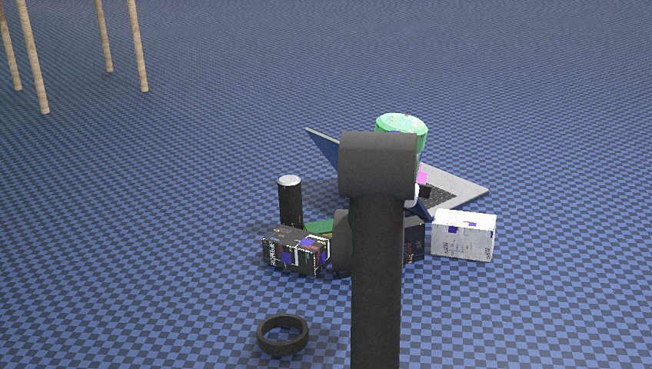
Query: Need to know the nearer one: the spot at pixel [306, 253] or the spot at pixel [372, 242].
Result: the spot at pixel [372, 242]
Query: How far into the scene is the box at [297, 250], counting from the camera?
Result: 1.38m
Query: Say whether the spot at pixel [493, 242] sits closer to the lens than the spot at pixel [257, 67] does. Write 1 for yes and 0 for no.
Result: 1
Query: I need to know if the can at [291, 201] is closer than 2.9m to the camera. Write 1 for yes and 0 for no.
Result: 1
Query: Camera-to-spot at pixel [206, 306] range?
Result: 1.30m
